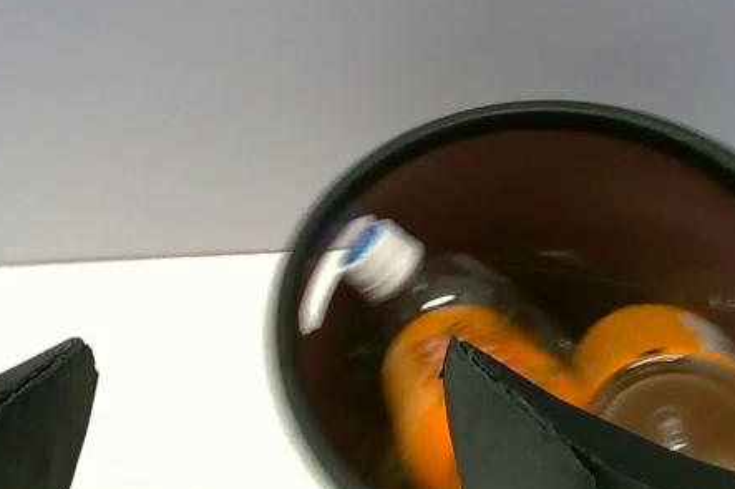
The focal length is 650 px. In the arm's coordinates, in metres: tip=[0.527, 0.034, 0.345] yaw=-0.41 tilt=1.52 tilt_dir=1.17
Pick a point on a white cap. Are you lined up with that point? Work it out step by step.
White cap: pixel (382, 257)
Spot straight below the gripper: (341, 479)
Offset right in the picture ≈ 0.019 m
Offset up in the picture ≈ 0.104 m
Picture right, in the arm's axes = (cos(yaw), sin(yaw)) = (cos(-0.41), sin(-0.41)) = (0.917, -0.399)
Picture up, in the arm's axes = (-sin(yaw), cos(yaw)) = (0.399, 0.917)
Move = offset right × picture right + offset up × picture up = 0.019 × (0.917, -0.399) + 0.104 × (0.399, 0.917) = (0.059, 0.088) m
Target = tip + move = (0.527, 0.034) + (0.059, 0.088) = (0.586, 0.122) m
Distance to move = √(0.059² + 0.088²) = 0.106 m
Lined up (within 0.02 m)? 0.106 ≥ 0.02, so no
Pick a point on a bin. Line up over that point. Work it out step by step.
Bin: pixel (694, 143)
Spot straight below the gripper: (341, 479)
Offset right in the picture ≈ 0.146 m
Offset up in the picture ≈ 0.117 m
Picture right, in the arm's axes = (cos(yaw), sin(yaw)) = (cos(-0.41), sin(-0.41)) = (0.917, -0.399)
Picture up, in the arm's axes = (-sin(yaw), cos(yaw)) = (0.399, 0.917)
Move = offset right × picture right + offset up × picture up = 0.146 × (0.917, -0.399) + 0.117 × (0.399, 0.917) = (0.181, 0.049) m
Target = tip + move = (0.527, 0.034) + (0.181, 0.049) = (0.708, 0.083) m
Distance to move = √(0.181² + 0.049²) = 0.188 m
Lined up already (within 0.02 m)? 0.188 ≥ 0.02, so no
